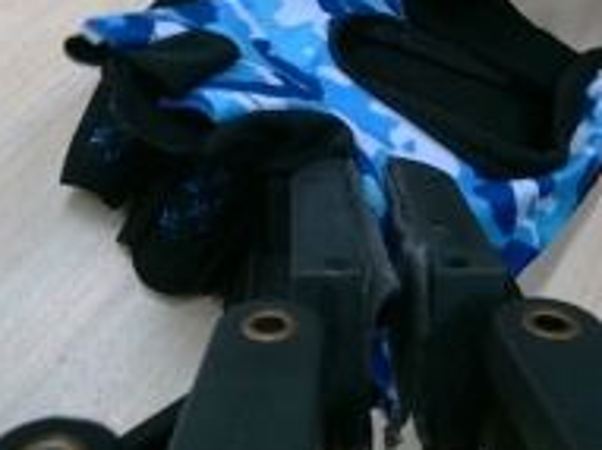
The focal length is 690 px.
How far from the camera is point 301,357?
6.2cm

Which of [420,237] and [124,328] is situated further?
[124,328]

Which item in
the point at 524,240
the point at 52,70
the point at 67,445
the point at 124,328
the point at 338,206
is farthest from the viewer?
the point at 52,70

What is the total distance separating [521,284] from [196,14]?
87 millimetres

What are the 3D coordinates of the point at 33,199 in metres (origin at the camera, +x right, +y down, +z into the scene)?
(-0.056, -0.005, 0.144)

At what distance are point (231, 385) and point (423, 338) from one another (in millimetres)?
22

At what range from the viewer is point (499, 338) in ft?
0.214

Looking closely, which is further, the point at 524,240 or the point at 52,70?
the point at 52,70

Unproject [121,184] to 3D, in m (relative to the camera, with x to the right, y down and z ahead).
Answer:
(-0.033, -0.008, 0.126)

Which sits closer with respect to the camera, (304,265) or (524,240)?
(304,265)

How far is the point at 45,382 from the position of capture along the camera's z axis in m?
0.128

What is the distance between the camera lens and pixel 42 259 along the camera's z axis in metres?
0.138

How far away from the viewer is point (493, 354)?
67 millimetres

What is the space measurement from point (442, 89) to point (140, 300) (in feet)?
0.236

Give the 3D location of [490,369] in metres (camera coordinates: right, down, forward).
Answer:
(0.018, 0.014, 0.067)

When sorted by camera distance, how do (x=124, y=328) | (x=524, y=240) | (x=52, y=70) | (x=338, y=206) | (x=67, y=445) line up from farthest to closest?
(x=52, y=70) > (x=124, y=328) > (x=524, y=240) > (x=338, y=206) > (x=67, y=445)

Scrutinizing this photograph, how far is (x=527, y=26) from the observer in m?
0.154

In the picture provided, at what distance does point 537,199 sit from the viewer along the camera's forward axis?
4.40 inches

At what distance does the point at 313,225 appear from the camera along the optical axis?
0.259 ft

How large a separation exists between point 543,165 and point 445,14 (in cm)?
4.9

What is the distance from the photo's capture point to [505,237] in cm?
11.0

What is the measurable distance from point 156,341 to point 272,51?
0.059m

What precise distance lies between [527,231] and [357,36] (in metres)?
0.048
